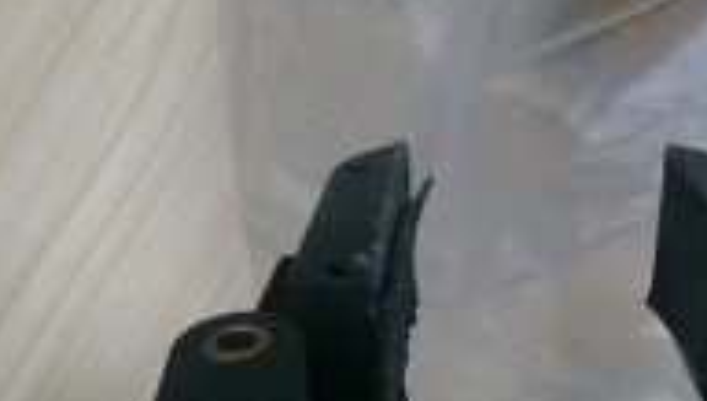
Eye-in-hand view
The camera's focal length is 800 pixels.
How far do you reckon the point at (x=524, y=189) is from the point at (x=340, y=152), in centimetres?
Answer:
6.1cm
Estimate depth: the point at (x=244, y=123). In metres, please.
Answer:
0.272m
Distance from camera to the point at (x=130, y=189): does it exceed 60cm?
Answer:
no
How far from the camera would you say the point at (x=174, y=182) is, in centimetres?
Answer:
27.2cm
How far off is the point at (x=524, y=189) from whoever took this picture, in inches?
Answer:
9.5in
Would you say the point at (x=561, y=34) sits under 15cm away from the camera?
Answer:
no
